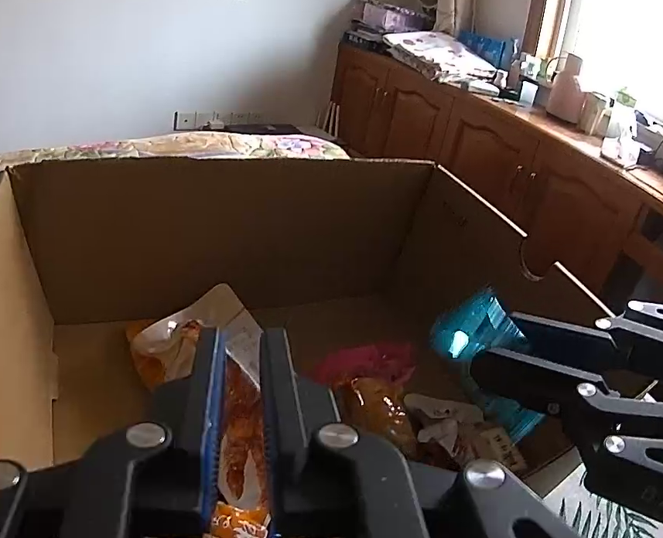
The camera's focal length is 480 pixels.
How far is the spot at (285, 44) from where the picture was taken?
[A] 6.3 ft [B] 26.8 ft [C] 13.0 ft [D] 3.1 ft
A
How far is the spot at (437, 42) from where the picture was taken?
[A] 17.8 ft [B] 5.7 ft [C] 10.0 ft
B
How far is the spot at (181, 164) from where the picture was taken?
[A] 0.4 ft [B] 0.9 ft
B
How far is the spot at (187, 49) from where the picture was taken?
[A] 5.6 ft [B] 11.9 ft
A
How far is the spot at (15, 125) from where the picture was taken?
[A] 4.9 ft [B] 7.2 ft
A
